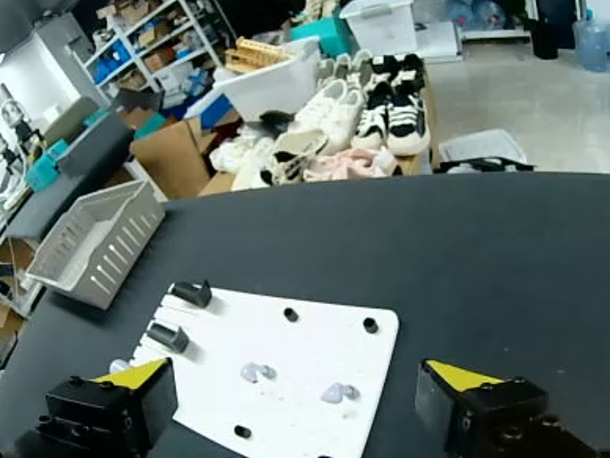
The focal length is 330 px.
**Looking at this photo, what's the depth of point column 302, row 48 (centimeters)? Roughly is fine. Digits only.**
110

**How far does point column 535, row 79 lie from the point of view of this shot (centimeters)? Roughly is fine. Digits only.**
173

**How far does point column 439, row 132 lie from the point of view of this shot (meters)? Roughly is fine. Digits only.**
1.70

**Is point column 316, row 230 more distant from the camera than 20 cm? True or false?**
true

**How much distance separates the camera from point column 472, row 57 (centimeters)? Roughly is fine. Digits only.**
222

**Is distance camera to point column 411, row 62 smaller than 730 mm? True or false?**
false

